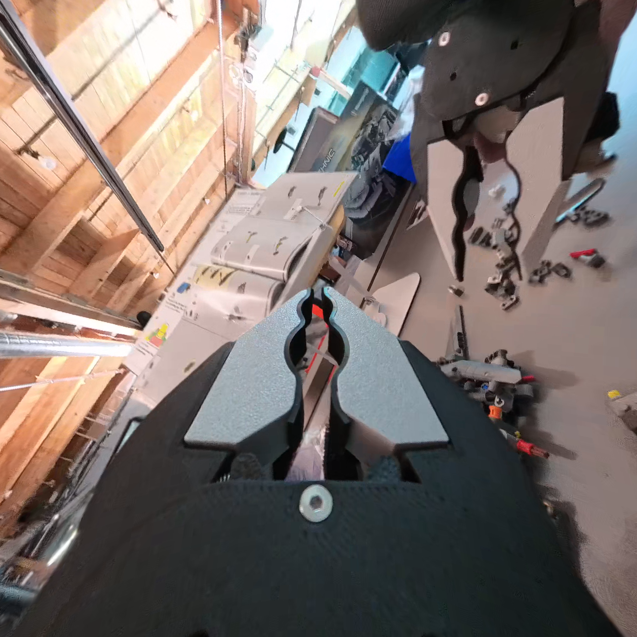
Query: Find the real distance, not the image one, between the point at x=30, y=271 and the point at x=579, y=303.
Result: Approx. 409.5 centimetres
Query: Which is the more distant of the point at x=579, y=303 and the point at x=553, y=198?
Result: The point at x=579, y=303
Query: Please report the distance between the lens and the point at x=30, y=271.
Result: Approx. 275.7 centimetres
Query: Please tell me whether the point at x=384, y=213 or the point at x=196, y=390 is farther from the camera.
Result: The point at x=384, y=213
